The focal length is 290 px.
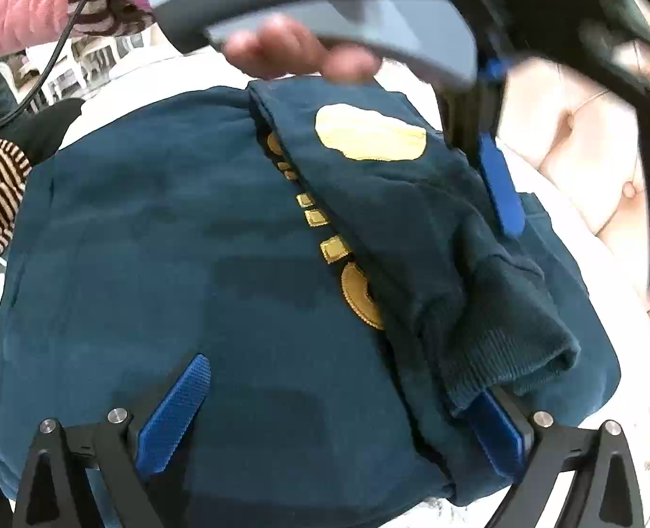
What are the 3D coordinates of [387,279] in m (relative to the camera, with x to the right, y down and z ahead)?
(0.027, 0.007, 0.126)

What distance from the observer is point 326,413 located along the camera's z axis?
103mm

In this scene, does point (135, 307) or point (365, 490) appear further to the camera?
point (135, 307)

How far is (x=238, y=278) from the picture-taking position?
0.137 metres

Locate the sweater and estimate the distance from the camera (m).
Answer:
(189, 251), 0.144 m

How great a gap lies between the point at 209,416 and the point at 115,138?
248 mm

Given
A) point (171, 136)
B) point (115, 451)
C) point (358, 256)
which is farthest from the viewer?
point (171, 136)

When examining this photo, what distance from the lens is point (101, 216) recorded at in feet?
0.510

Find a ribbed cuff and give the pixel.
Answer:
(513, 360)

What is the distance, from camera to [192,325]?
12.2 cm

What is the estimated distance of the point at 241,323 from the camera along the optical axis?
0.124m

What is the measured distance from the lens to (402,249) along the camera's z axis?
12.6 centimetres

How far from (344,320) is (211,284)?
65 mm

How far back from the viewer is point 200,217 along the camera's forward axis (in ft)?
0.516

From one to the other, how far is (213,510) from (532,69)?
526 mm

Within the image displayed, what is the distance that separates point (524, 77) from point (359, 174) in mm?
360

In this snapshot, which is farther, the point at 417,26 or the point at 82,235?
the point at 82,235

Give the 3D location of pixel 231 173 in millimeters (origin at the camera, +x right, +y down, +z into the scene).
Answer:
(-62, -60, 181)

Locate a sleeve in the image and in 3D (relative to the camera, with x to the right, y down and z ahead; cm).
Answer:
(428,227), at (4.6, -1.7, 12.7)

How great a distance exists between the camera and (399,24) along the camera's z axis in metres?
0.076
